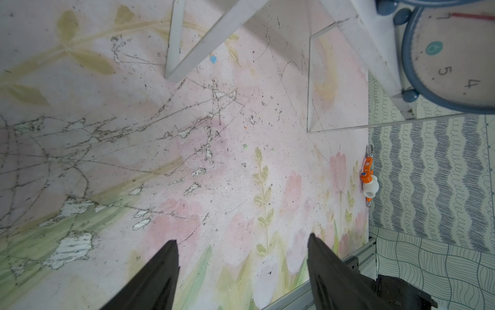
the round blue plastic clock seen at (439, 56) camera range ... 0.15 meters
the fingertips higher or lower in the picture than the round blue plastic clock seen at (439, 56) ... Lower
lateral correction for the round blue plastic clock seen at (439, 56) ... Right
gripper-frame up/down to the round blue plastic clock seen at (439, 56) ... Up by 0.09 meters
